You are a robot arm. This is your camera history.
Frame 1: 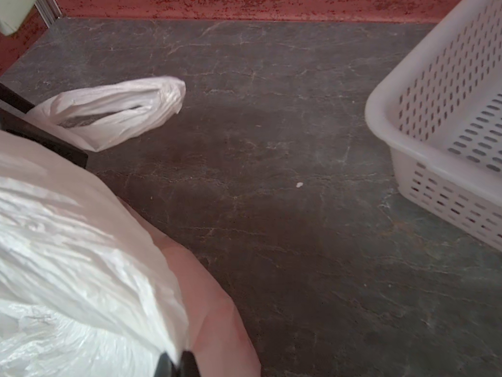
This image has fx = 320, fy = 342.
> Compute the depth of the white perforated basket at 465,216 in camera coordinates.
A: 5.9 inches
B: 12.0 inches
B
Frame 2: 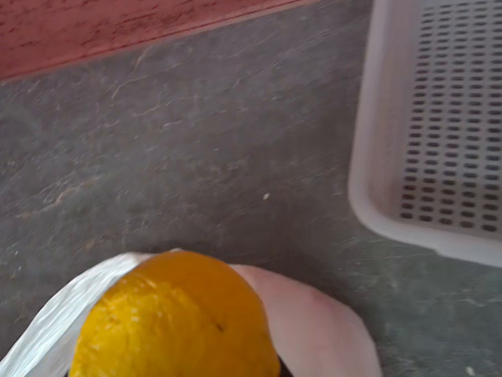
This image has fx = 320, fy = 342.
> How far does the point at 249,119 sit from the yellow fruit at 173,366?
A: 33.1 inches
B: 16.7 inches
B
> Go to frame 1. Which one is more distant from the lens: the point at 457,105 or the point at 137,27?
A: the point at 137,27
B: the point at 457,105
A
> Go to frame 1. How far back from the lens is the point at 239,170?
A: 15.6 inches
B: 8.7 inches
A
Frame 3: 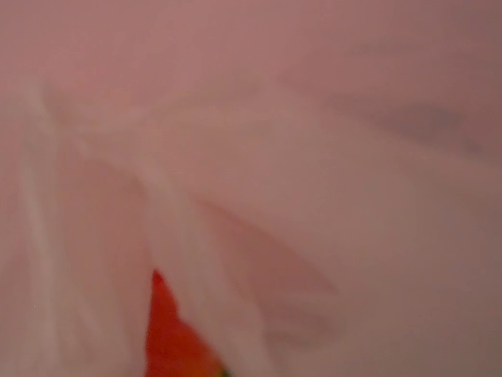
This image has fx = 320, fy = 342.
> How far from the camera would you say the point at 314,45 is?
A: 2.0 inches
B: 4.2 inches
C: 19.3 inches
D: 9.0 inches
D
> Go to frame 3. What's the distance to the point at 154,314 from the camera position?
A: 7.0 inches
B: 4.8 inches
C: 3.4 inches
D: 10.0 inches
C
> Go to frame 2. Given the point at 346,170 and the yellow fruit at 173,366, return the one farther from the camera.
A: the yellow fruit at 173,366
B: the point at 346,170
B
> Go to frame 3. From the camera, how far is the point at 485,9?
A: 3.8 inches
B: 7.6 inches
B
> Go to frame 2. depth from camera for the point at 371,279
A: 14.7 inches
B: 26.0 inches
A
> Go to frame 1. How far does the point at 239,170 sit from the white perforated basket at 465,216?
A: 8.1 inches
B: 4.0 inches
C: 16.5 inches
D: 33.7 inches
A
